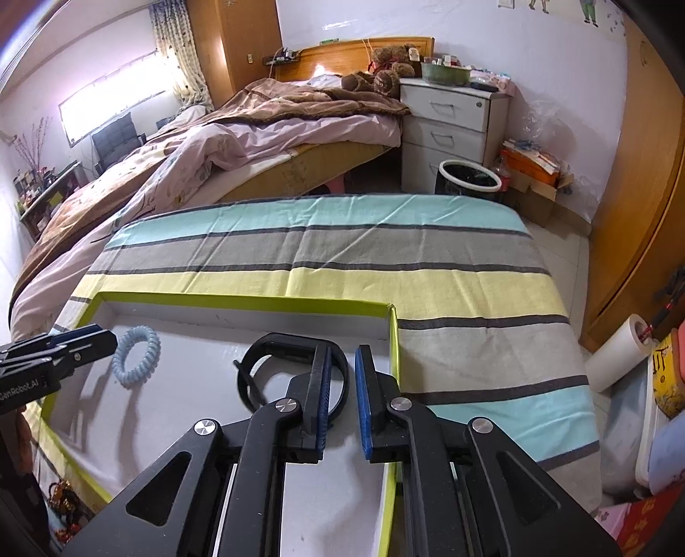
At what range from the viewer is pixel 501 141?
92.4 centimetres

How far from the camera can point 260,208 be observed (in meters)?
0.276

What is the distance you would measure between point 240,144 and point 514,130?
121.7cm

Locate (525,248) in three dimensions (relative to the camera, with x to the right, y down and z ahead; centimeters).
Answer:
(17.4, -3.7, 20.1)

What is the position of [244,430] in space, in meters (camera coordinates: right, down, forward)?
(-0.030, 0.044, 0.069)

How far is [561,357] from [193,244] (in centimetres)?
35.1

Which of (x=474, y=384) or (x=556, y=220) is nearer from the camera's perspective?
(x=474, y=384)

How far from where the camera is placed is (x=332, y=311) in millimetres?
149

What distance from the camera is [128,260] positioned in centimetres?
26.1

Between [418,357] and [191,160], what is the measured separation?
700mm

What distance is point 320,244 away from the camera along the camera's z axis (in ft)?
0.744

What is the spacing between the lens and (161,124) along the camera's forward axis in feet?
5.953

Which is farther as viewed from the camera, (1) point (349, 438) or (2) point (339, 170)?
(2) point (339, 170)

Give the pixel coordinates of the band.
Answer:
(274,347)

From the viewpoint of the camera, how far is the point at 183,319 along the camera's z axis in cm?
17.5

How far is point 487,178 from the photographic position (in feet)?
2.723

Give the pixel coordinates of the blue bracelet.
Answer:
(137, 356)

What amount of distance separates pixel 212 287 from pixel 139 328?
0.077m

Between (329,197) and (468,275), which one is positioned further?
(329,197)
